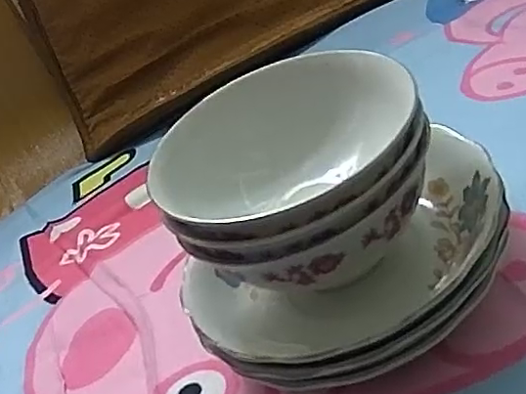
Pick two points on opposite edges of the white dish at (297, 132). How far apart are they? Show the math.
Actual size ≈ 8.9 cm
Opposite edges: (159, 208), (413, 81)
Apparent size = sqrt((413 - 159)^2 + (208 - 81)^2) = 284 px
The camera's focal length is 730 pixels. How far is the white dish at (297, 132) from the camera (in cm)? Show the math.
Distance from the camera = focal length * actual size / apparent size = 730 * 8.9 / 284 = 22.9 cm
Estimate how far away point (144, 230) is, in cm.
40.3
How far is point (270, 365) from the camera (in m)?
0.225
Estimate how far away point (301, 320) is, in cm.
23.3
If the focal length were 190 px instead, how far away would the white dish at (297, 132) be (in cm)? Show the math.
Distance from the camera = focal length * actual size / apparent size = 190 * 8.9 / 284 = 6.0 cm
